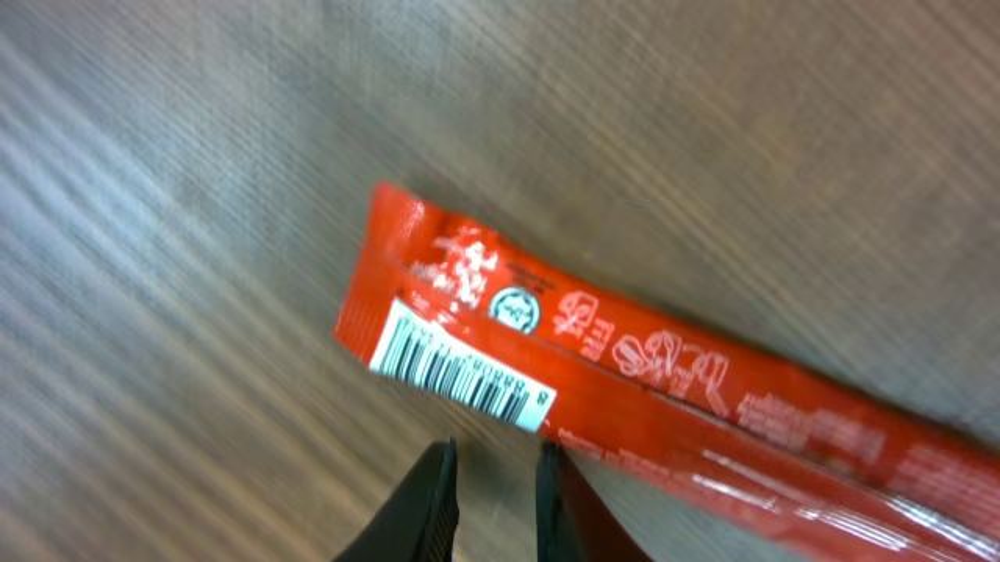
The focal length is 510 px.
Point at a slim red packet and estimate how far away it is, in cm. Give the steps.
Location: (828, 470)
Edge pixels: (643, 476), (705, 332)
Size in the image = sqrt((705 - 643)**2 + (476 - 332)**2) = 157 px
Real size ~ 2.8 cm
Depth = focal length * real size / size in the image = 510 * 2.8 / 157 = 9.1 cm
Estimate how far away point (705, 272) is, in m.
0.087
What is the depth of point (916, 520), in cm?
8.7
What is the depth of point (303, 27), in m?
0.088
